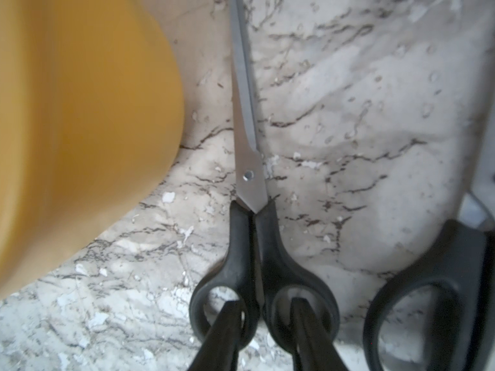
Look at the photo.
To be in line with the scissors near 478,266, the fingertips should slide 7.5 cm right.
